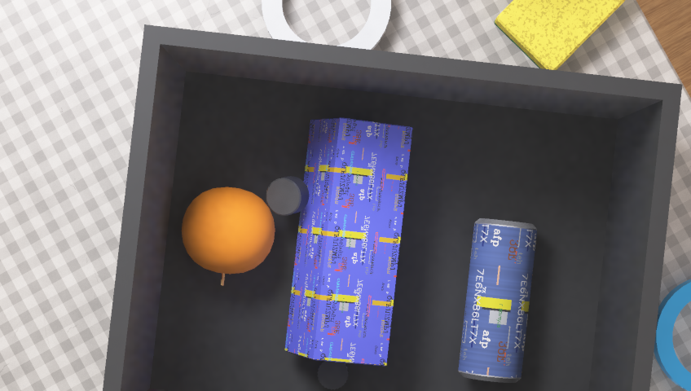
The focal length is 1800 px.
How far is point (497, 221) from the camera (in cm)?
149.5
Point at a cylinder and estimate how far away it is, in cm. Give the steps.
Position in the image: (287, 195)
Edge pixels: (266, 201), (308, 190)
Size in the image = sqrt((308 - 266)**2 + (201 - 190)**2) = 43 px
Physical size ~ 3.6 cm
Depth = focal length * physical size / size in the image = 1800 * 3.6 / 43 = 150.7 cm
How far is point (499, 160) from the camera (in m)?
1.54
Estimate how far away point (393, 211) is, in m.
1.47
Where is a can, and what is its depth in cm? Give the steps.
Position in the image: (497, 300)
Edge pixels: (488, 380), (506, 220)
Size in the image = sqrt((506 - 488)**2 + (380 - 220)**2) = 161 px
Physical size ~ 13.3 cm
Depth = focal length * physical size / size in the image = 1800 * 13.3 / 161 = 148.7 cm
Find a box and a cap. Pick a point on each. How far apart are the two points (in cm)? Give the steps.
Box: at (349, 241), depth ~ 145.9 cm
Cap: at (332, 374), depth ~ 152.4 cm
Difference in the image plane ~ 11.5 cm
Depth difference = 152.4 - 145.9 = 6.5 cm
Straight-line distance = sqrt(difference in the image plane**2 + depth difference**2) = sqrt(11.5**2 + 6.5**2) = 13.2 cm
